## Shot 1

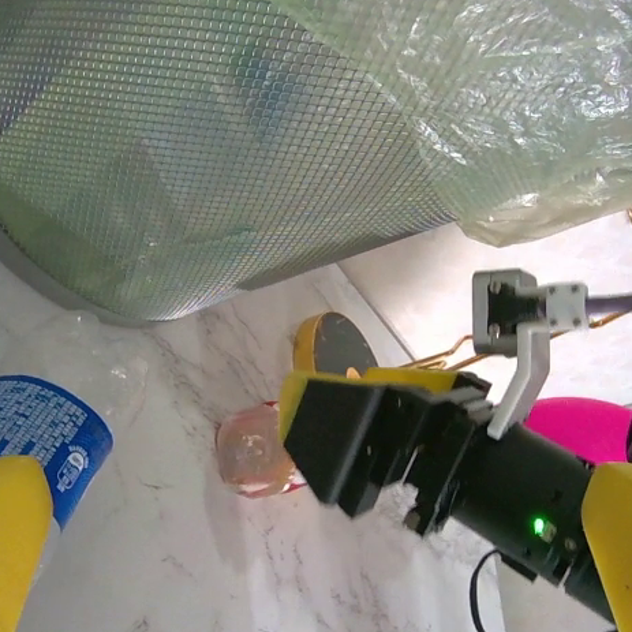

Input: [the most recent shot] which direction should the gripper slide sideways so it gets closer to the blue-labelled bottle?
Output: left
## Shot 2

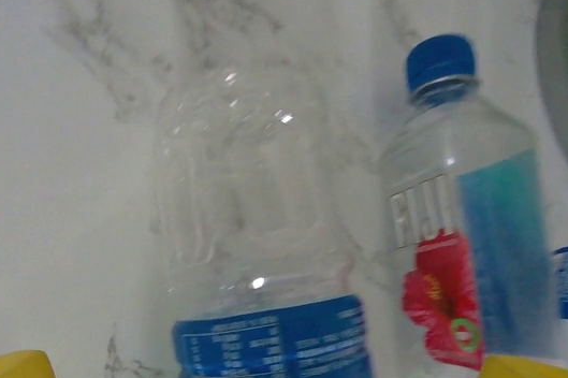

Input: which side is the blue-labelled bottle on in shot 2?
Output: right
